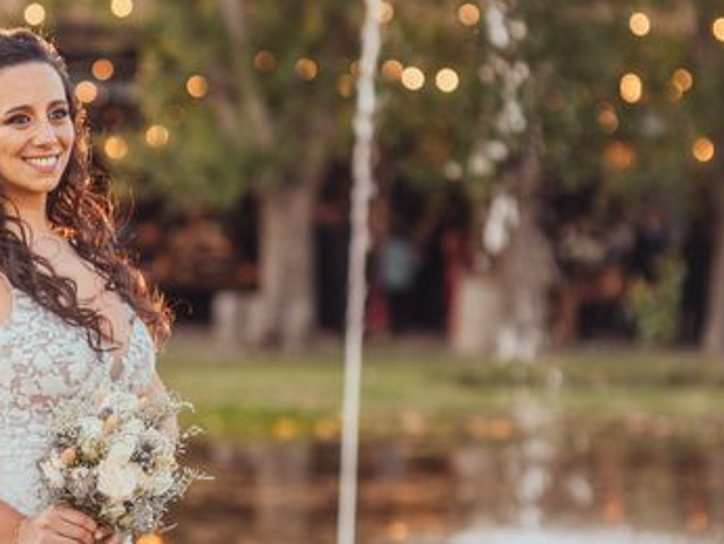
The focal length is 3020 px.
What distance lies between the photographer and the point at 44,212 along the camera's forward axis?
18.0ft

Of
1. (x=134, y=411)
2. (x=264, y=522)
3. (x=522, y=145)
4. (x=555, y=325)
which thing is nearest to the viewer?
(x=134, y=411)

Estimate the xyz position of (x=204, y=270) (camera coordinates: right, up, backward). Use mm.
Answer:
(-1951, 13, -37279)

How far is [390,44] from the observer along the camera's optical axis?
2930 cm

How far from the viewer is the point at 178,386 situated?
25376 millimetres

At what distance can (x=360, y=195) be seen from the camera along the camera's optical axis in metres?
33.2

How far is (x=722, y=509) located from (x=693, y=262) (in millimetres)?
20005

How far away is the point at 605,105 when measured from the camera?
97.3 feet

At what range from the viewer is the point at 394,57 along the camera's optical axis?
29.3 meters

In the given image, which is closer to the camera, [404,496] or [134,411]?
[134,411]

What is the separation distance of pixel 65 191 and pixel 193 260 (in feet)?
104

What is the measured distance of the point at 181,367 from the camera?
28.1m

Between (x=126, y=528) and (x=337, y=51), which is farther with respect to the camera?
(x=337, y=51)

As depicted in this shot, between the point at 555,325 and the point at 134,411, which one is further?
the point at 555,325

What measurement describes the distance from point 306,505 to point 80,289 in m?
11.9

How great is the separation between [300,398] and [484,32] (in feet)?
18.7

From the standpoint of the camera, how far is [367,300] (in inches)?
1398

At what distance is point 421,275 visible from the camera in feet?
122

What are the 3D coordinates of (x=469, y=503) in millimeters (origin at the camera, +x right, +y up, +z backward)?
(621, -1334, -17437)

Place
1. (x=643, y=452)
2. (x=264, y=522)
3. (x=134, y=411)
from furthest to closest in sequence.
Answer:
(x=643, y=452), (x=264, y=522), (x=134, y=411)

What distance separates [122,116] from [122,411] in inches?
1235

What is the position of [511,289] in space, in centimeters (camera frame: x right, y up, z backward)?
(149, -18, -3013)

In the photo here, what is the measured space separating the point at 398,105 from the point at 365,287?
6568 millimetres
